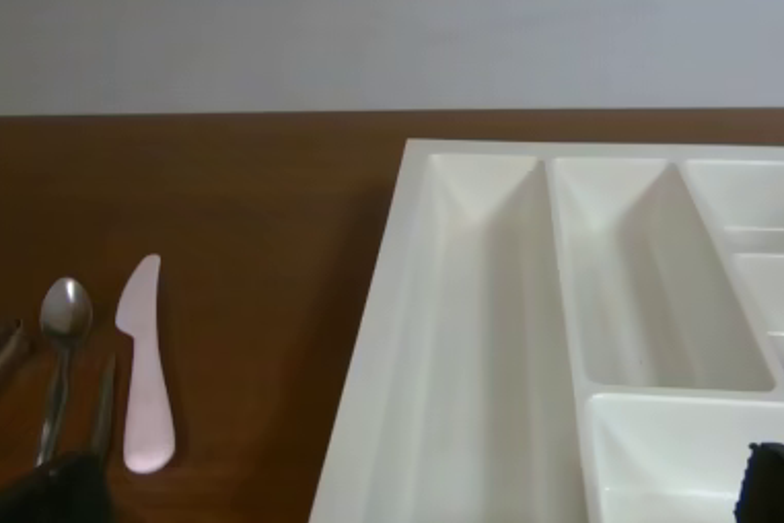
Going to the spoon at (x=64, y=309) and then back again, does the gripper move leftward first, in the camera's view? yes
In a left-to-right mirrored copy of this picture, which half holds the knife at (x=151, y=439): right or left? right
